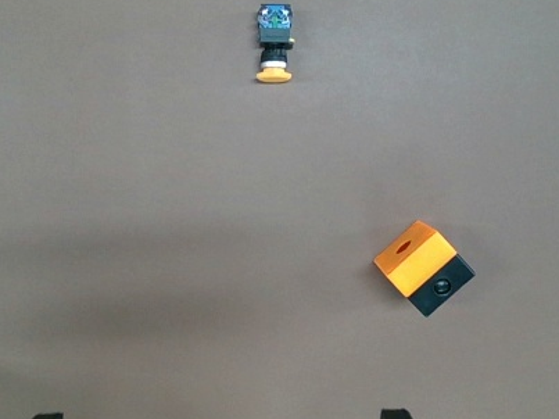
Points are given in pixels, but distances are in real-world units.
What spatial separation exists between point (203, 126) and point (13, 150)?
225 millimetres

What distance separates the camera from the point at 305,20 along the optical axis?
0.602m

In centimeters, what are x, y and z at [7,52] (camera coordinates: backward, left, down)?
(-59.9, 30.9, -17.9)

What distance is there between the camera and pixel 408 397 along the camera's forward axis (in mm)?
672

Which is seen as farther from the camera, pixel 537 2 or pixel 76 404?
pixel 76 404

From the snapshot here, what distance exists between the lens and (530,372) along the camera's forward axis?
0.670 m

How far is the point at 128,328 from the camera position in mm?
650

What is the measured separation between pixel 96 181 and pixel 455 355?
48.4cm

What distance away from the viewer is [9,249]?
63.1cm

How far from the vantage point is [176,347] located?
0.655 metres

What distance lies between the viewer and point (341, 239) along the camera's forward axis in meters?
0.640

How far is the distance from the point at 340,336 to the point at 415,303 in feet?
0.400

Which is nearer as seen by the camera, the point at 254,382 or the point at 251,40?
the point at 251,40

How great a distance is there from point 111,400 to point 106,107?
14.26 inches

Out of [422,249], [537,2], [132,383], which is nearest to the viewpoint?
[422,249]

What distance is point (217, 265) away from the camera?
64.1 cm

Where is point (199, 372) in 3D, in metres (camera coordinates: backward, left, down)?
(-0.661, 0.101, 0.204)

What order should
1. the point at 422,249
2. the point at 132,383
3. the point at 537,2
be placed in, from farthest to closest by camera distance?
the point at 132,383 → the point at 537,2 → the point at 422,249

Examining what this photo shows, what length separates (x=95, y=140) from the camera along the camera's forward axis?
616 millimetres

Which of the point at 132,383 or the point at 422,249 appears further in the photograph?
the point at 132,383

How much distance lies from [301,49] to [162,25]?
0.515 ft

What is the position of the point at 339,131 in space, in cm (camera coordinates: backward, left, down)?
(-62.2, -6.8, -8.9)

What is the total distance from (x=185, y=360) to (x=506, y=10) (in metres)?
0.552
